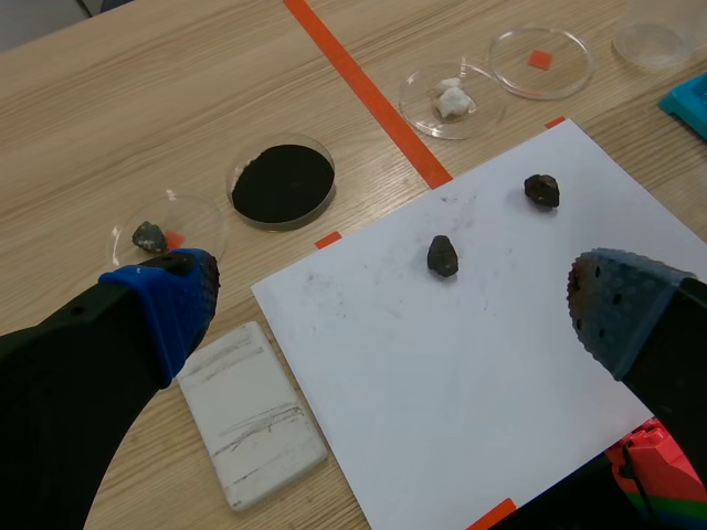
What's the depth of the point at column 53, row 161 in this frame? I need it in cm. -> 38.1
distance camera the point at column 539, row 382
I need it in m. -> 0.274
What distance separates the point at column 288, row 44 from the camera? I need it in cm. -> 42.5
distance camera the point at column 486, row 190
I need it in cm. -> 33.8
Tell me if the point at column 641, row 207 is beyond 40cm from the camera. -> no
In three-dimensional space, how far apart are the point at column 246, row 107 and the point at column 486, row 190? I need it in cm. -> 22.5
